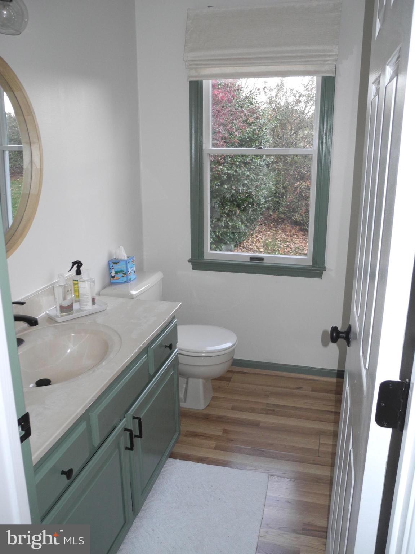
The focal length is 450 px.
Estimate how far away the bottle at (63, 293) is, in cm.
191.3
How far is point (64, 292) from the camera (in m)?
1.89
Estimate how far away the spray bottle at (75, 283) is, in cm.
209.3
